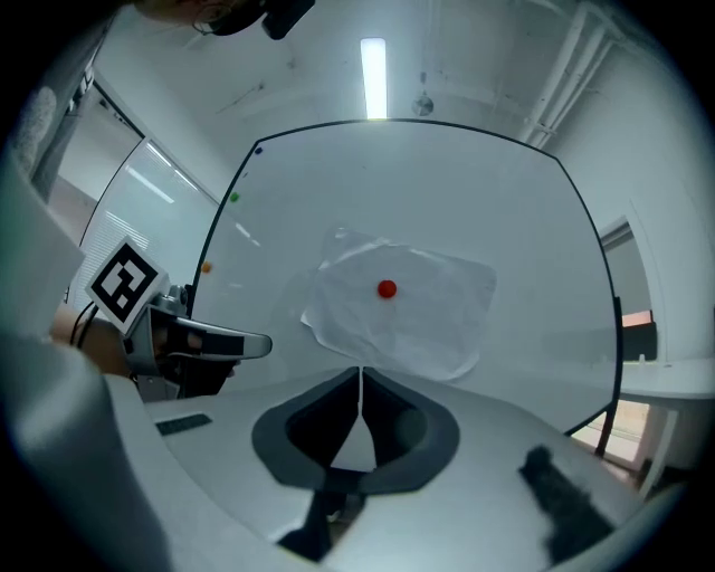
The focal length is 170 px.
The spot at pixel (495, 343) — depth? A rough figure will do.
About 0.23 meters.

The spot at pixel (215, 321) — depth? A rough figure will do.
About 0.29 meters.

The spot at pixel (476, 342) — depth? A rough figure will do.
About 0.23 meters.

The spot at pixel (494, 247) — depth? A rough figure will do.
About 0.27 meters.

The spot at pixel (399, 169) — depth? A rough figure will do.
About 0.34 meters.

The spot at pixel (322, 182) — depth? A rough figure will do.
About 0.35 meters.

